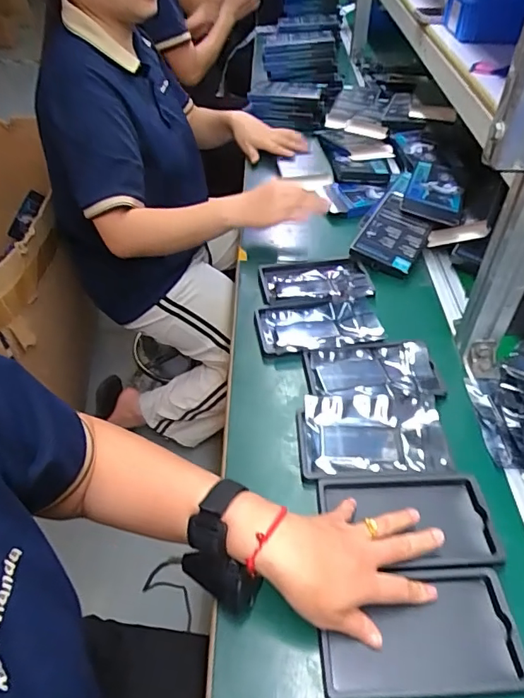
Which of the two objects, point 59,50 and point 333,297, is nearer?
point 333,297

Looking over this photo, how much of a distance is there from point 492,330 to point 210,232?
1.508 feet

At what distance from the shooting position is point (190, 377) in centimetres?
123.5

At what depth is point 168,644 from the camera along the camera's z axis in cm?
55.9

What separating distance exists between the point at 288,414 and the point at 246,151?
0.67 meters

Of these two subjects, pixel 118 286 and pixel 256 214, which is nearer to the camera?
pixel 256 214

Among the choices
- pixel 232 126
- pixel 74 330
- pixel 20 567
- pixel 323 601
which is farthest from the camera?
pixel 74 330

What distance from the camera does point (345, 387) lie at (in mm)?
602

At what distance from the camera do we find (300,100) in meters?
1.09

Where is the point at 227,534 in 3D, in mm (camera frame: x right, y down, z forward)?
(-27, 147, 394)

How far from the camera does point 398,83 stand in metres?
1.13

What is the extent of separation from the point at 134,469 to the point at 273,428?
186mm

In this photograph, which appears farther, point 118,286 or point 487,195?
point 118,286

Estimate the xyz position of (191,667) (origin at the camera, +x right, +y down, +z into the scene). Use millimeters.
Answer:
(-74, 336, 526)

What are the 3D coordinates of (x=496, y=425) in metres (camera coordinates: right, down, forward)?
(0.263, 0.086, 0.559)

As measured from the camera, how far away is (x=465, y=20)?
810 mm

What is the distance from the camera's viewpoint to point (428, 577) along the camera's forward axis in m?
0.44

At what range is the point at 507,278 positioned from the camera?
0.55 meters

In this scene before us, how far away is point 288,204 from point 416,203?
0.692 feet

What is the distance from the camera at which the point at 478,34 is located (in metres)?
0.82

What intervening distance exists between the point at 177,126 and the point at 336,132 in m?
0.34

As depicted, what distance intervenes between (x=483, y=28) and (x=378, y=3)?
69.4cm

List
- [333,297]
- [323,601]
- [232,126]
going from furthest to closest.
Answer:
[232,126]
[333,297]
[323,601]
